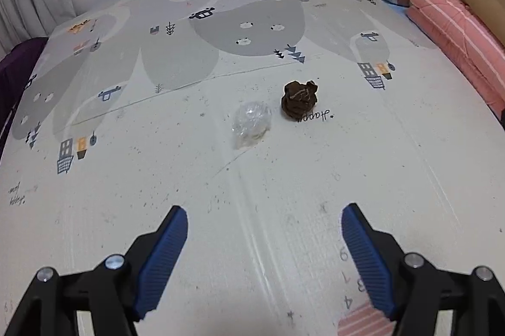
the brown rag real width = 3.0 inches.
viewer distance to the brown rag = 20.8 inches.
